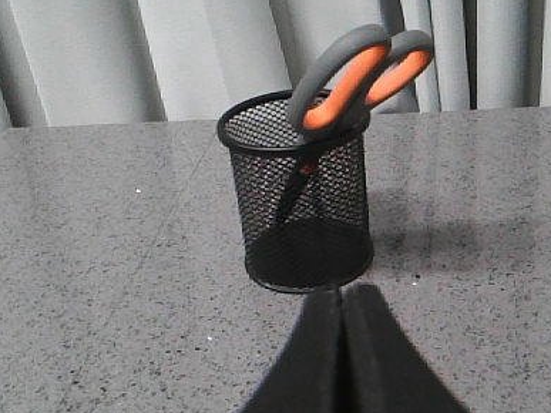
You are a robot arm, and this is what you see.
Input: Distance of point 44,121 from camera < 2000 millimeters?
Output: Yes
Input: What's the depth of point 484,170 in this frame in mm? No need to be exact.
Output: Around 517 millimeters
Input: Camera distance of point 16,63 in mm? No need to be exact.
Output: Around 714 millimeters
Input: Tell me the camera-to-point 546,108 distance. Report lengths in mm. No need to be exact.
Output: Around 600 millimeters
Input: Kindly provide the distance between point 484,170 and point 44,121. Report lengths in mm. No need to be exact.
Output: Around 455 millimeters
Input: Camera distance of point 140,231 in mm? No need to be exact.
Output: Around 505 millimeters
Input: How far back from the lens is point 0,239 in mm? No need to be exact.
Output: Around 519 millimeters
